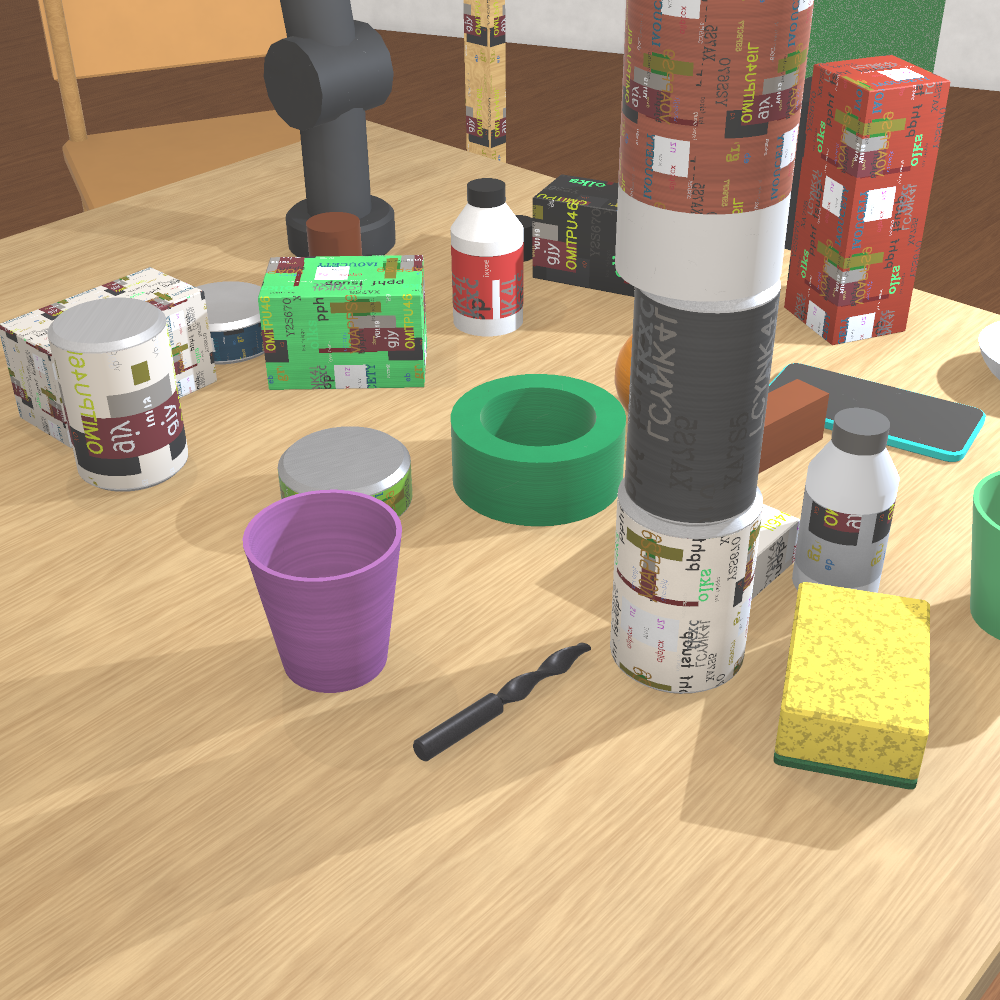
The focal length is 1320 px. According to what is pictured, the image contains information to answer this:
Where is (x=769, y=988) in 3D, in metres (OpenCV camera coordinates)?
(0.114, 0.206, 0.555)

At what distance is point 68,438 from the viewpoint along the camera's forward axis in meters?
0.916

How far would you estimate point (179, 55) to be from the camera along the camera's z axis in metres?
2.142

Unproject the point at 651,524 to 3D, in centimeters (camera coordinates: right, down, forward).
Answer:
(7.5, 1.2, 65.2)

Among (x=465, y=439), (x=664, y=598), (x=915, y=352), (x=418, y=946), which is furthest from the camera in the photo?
(x=915, y=352)

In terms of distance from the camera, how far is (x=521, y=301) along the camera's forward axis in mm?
1063

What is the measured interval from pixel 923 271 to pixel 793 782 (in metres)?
2.353

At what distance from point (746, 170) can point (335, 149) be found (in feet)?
2.161

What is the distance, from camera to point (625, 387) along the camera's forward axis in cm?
90.5

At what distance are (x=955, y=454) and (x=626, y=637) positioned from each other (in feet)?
1.065

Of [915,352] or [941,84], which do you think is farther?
[915,352]

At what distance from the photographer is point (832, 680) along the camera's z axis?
0.657 meters

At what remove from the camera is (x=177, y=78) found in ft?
13.148

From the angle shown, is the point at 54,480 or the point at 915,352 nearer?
the point at 54,480

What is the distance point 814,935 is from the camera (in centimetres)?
57.7

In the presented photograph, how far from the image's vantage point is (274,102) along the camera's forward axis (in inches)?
44.32

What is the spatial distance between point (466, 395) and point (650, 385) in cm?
28.7
